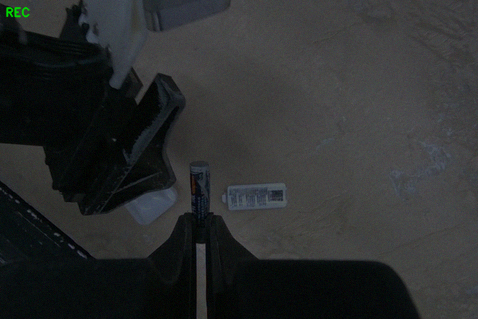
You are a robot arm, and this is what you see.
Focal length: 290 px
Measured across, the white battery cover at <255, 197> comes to 0.9in.
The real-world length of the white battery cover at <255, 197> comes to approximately 2.4in.
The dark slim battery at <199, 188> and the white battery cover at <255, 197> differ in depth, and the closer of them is the dark slim battery.
